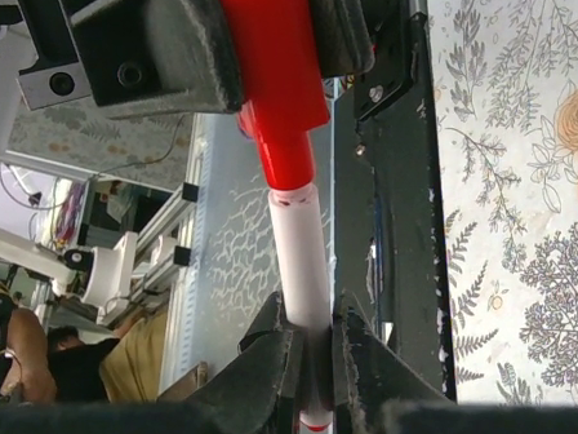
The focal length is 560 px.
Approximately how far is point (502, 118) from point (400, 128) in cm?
10.5

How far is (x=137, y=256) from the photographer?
1.082 m

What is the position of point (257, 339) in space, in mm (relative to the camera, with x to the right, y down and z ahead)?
(-6, 23, 107)

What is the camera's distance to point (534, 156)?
0.323 metres

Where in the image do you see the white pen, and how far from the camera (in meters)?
(298, 243), 0.098 meters

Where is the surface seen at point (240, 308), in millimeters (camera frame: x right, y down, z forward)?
(-54, 103, 637)

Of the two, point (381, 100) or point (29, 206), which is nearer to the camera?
point (381, 100)

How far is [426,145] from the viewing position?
1.362ft

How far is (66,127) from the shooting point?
90.22 inches

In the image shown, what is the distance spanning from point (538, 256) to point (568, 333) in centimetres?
4.7

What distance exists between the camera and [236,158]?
772 mm

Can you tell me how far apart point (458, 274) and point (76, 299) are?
2.963 feet

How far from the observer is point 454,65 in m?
0.412

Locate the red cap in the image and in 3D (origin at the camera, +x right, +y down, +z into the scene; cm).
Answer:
(270, 43), at (-0.3, -2.5, 8.1)

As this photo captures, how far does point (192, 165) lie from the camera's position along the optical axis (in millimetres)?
956

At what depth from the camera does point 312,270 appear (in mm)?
102

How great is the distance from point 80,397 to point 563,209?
100.9 cm

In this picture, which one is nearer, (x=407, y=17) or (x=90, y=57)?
(x=90, y=57)

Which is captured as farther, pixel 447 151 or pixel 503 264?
pixel 447 151
